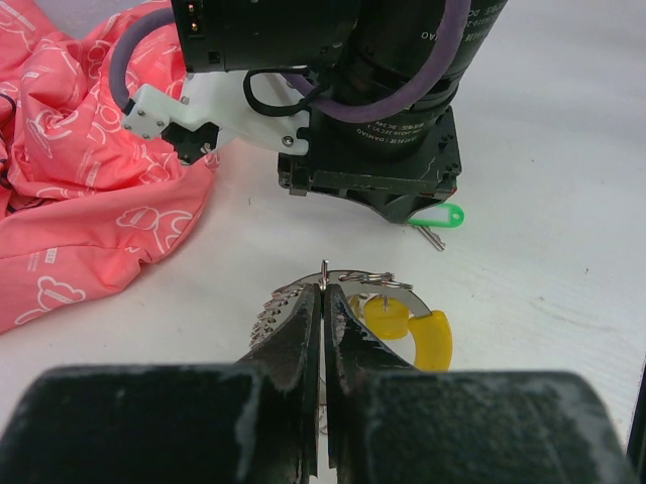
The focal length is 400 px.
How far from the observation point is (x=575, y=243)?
28.4cm

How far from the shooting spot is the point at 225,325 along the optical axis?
28.8cm

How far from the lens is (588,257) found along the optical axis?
27.7 centimetres

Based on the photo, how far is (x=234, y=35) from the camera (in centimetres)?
11.8

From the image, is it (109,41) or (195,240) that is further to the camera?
(109,41)

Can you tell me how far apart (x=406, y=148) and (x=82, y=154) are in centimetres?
26.7

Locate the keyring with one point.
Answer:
(347, 273)

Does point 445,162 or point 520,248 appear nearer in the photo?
point 445,162

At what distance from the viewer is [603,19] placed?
413 mm

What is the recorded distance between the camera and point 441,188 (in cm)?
21.1

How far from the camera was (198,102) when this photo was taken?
0.186 m

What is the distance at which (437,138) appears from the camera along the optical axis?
215 millimetres

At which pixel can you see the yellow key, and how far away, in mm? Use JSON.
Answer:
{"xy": [424, 339], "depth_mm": 175}

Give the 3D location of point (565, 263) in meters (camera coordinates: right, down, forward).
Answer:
(0.167, 0.016, 0.277)

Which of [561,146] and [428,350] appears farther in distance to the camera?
[561,146]

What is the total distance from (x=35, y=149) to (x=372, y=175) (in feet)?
0.967

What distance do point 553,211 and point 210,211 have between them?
0.281 m

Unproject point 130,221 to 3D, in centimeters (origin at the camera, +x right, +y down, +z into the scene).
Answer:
(-15.8, -1.6, 31.1)

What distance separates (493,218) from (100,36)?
415 mm

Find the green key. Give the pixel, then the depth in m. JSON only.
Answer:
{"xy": [437, 215], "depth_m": 0.307}
